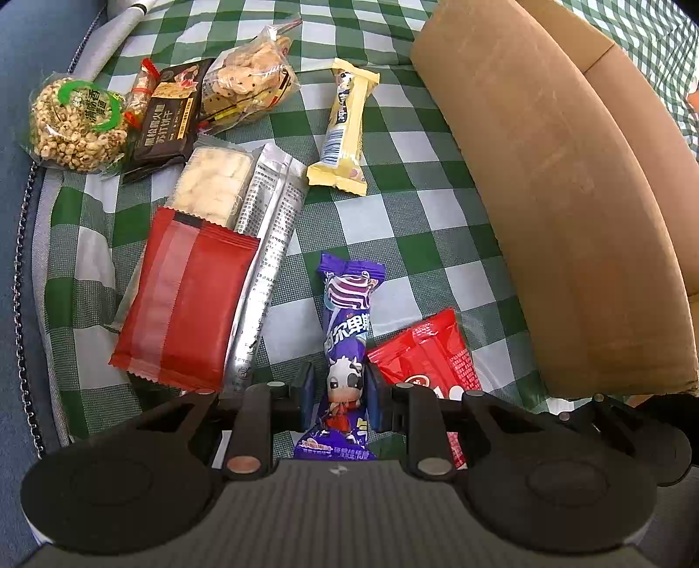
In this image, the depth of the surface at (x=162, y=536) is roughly 1.4 in.
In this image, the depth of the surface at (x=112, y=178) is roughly 6.9 in.
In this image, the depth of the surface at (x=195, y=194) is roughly 6.2 in.
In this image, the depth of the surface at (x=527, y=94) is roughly 6.4 in.
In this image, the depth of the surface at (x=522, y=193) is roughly 7.8 in.
